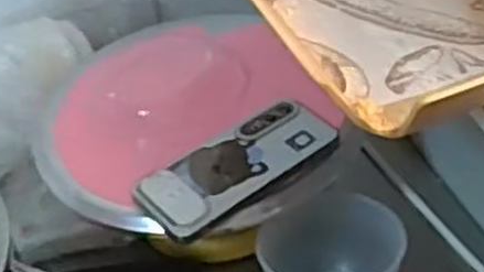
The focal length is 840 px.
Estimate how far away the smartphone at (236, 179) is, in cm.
68.5
